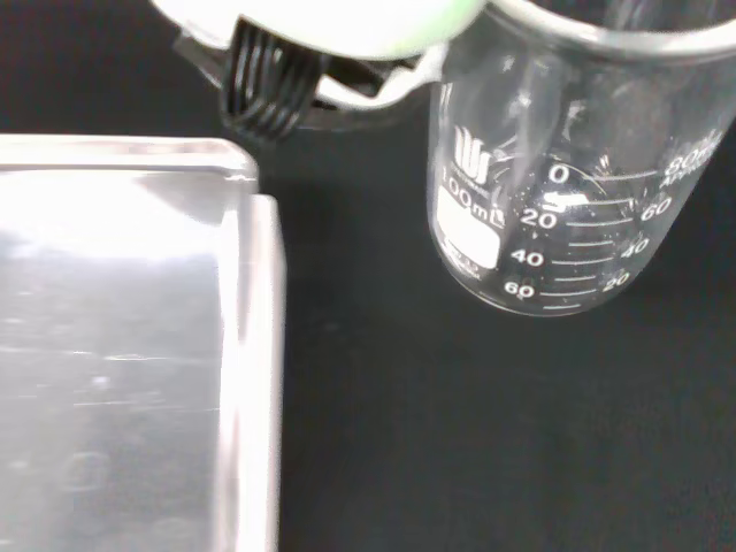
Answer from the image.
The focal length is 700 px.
what is distance of the spot at pixel (46, 473) to the camera
Answer in cm. Leave out the unit.
26.9

what is distance of the spot at pixel (400, 338) to the camera
Answer in cm. Leave out the unit.
30.7

what is distance of the spot at pixel (621, 505) to the camera
Answer in cm. Leave out the unit.
27.5

